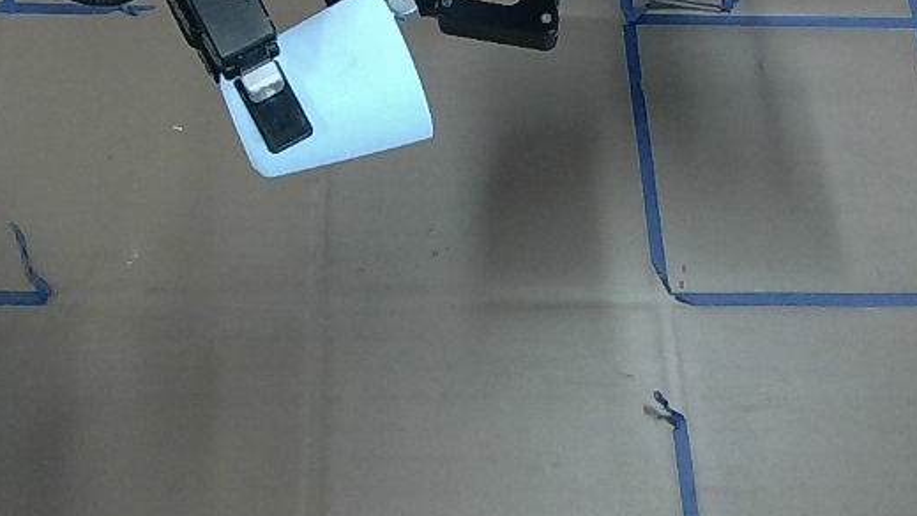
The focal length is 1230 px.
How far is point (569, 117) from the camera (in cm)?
93.5
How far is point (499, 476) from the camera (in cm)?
79.9
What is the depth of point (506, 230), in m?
0.887
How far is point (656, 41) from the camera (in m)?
0.977
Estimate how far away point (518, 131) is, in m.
0.930
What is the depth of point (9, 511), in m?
0.773
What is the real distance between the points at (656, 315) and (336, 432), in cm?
23.6
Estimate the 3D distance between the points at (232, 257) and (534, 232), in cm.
21.7
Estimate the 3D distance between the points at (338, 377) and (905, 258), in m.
0.417
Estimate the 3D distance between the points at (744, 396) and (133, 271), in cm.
42.9
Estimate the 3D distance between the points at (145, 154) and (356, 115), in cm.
37.7
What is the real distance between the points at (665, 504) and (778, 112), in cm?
31.7
